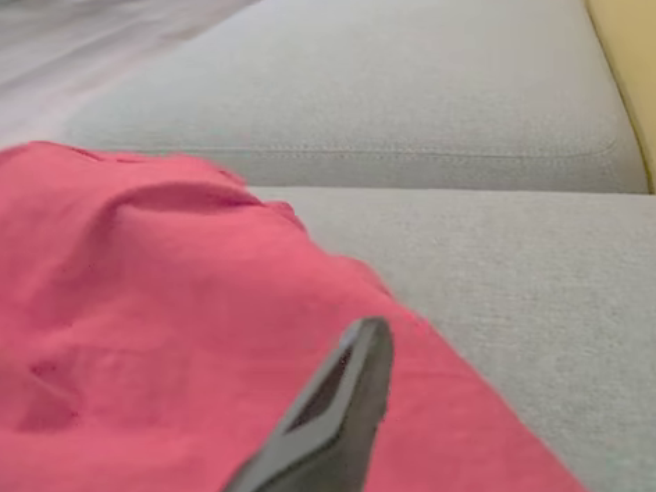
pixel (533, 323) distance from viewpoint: 27.3 cm
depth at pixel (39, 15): 309.5 cm
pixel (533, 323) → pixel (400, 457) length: 10.8 cm
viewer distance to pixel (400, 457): 19.0 cm
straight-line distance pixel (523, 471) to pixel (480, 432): 1.6 cm
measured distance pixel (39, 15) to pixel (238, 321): 319.5 cm
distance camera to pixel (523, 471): 17.6 cm
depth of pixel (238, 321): 22.6 cm
